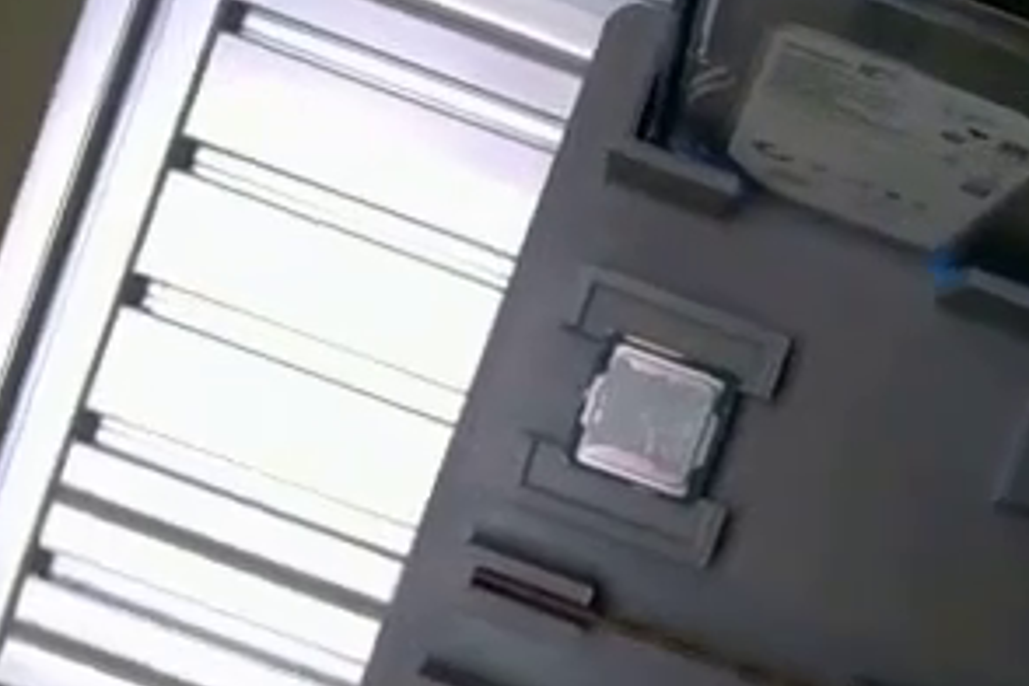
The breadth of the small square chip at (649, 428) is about 3.6 centimetres.
